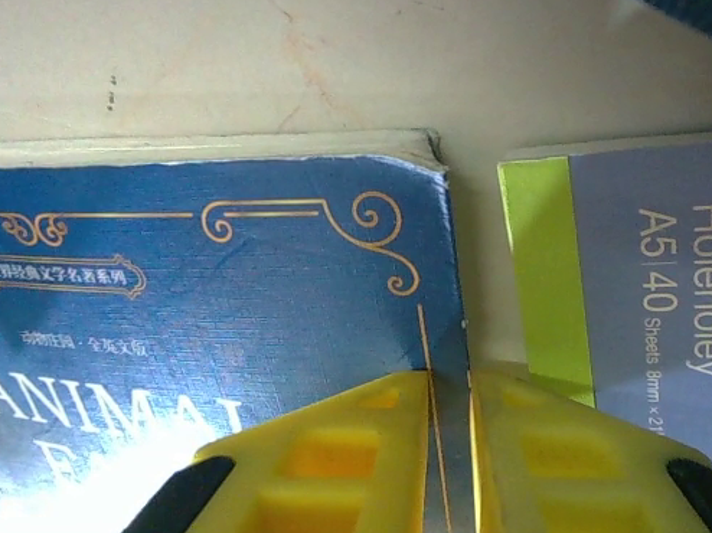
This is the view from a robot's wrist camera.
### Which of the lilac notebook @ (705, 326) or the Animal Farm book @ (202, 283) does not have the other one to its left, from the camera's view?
The Animal Farm book

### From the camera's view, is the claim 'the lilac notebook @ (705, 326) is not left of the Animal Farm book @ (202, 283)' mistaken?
No

